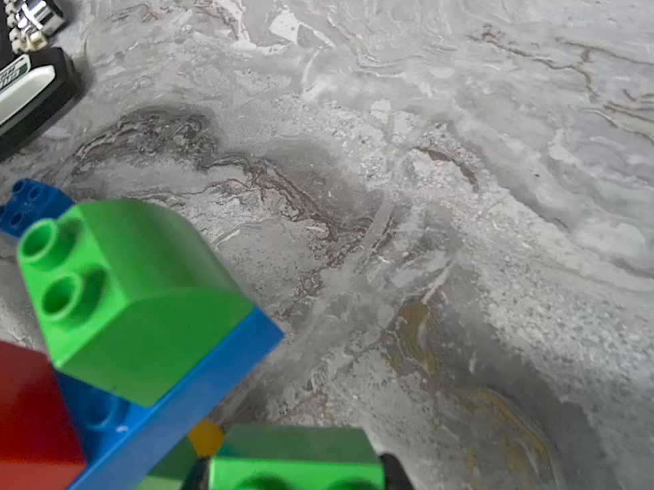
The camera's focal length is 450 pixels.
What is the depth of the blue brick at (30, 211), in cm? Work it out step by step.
Real size ≈ 3.2 cm
Opposite edges: (12, 237), (49, 186)
Apparent size = √((49 − 12)² + (237 − 186)²) = 63 px
Depth = focal length × real size / apparent size = 450 × 3.2 / 63 = 22.9 cm
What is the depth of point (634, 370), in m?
0.159
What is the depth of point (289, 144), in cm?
26.2
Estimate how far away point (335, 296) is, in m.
0.208
